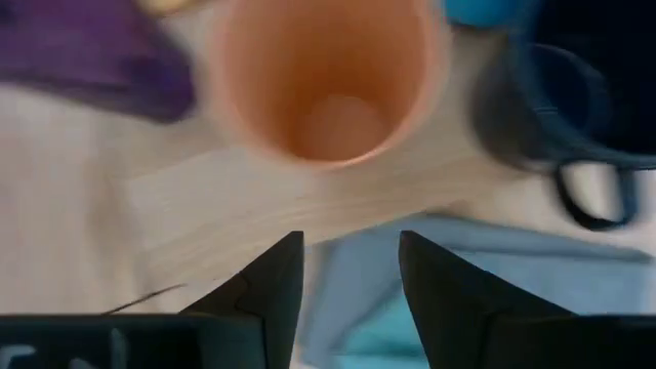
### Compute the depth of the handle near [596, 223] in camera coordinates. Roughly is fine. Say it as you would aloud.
seventeen centimetres

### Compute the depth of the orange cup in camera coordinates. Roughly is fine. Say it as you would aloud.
twenty-four centimetres

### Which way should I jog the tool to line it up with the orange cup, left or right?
left

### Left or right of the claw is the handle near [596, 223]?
right

